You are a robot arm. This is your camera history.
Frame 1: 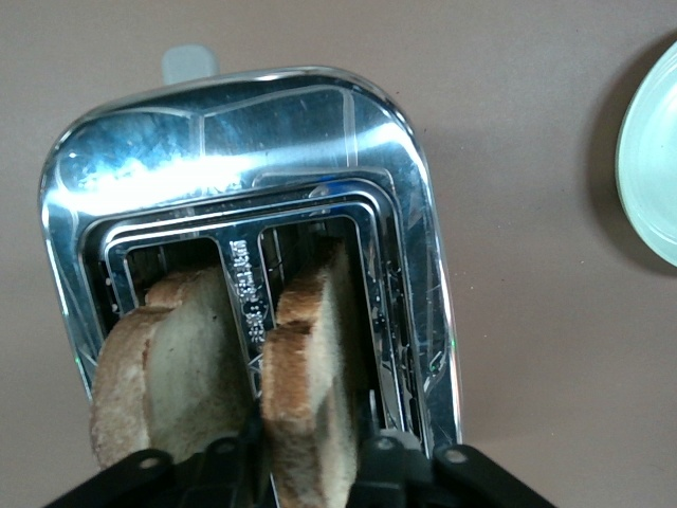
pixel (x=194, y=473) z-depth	4.2 inches
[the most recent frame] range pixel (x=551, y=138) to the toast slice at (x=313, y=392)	11.3 inches
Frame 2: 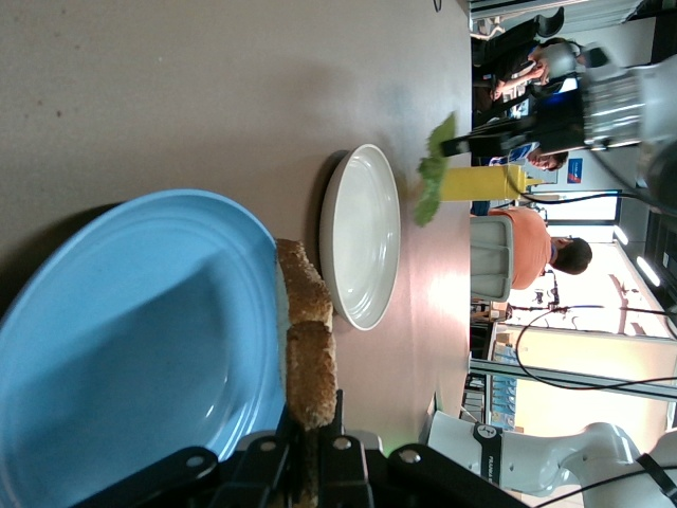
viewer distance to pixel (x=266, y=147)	12.2 inches
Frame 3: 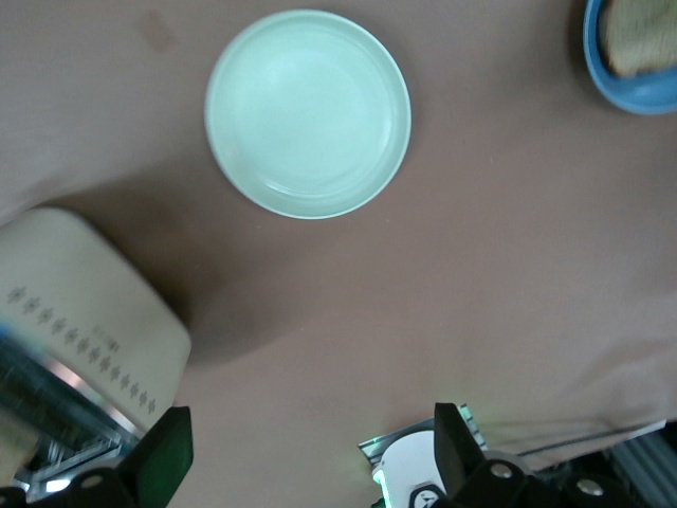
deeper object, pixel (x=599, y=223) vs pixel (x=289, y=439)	Pixel (x=289, y=439)
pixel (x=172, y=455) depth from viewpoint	5.2 inches
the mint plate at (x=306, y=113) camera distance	16.3 inches
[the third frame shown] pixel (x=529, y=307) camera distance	22.5 inches
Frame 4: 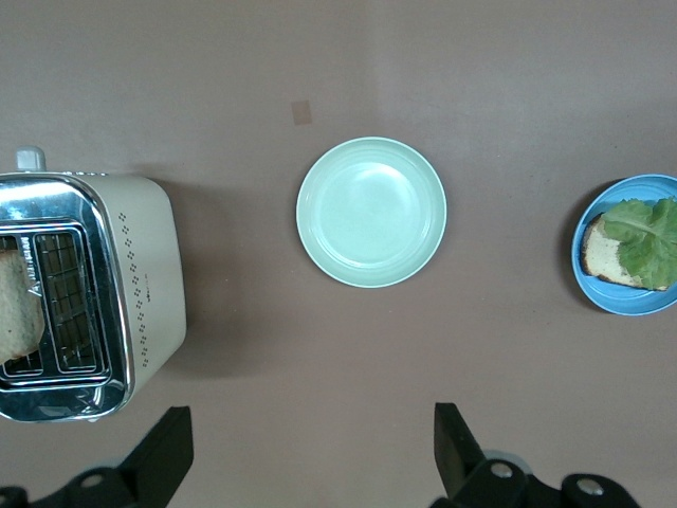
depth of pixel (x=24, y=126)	20.9 inches
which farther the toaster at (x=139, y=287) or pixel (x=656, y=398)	Pixel (x=656, y=398)
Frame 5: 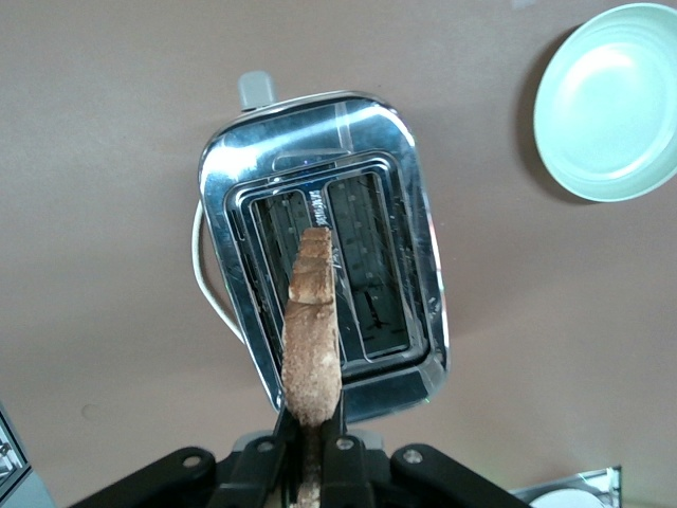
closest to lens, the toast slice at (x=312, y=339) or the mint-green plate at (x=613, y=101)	The toast slice
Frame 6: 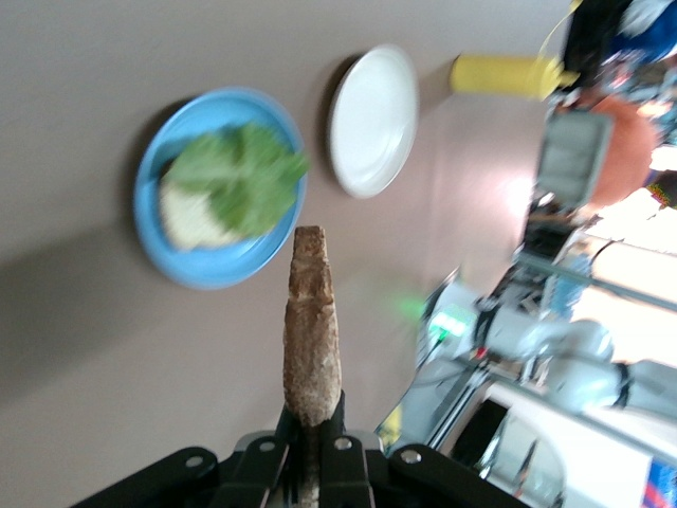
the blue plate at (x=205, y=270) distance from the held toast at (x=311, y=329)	13.0 inches
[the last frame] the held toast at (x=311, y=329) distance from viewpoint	5.4 inches
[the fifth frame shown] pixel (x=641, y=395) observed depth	22.3 inches
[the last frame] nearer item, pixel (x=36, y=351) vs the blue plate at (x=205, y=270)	Pixel (x=36, y=351)
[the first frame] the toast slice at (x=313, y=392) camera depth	5.1 inches
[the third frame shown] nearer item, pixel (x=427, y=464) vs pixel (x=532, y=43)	Pixel (x=532, y=43)
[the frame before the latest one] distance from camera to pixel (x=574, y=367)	21.4 inches
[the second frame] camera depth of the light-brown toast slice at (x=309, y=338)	5.1 inches
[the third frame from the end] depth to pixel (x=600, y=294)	22.9 inches
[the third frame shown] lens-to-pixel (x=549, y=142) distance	18.0 inches
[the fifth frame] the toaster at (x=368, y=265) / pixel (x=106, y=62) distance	13.2 inches
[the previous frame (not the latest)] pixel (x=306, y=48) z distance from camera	16.3 inches
